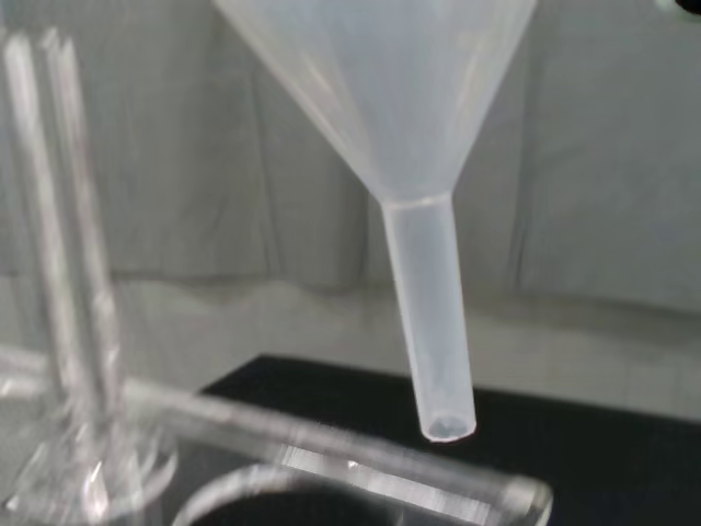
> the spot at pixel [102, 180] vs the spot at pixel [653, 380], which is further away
Farther: the spot at pixel [102, 180]
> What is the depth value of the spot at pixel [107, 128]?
Maybe 1279 mm.
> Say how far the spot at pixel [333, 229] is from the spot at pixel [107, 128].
About 489 mm.
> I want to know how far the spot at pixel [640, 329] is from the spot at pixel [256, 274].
Around 682 mm, point to point.
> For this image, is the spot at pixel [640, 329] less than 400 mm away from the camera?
No
